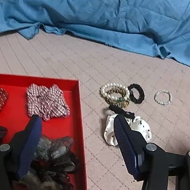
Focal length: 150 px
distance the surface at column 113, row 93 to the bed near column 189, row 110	23.8cm.
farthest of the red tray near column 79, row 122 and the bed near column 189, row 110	The bed.
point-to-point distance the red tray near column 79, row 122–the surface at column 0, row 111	15.4cm.
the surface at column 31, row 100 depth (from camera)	25.6cm.
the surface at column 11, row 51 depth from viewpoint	38.6cm.
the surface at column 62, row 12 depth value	47.4cm.
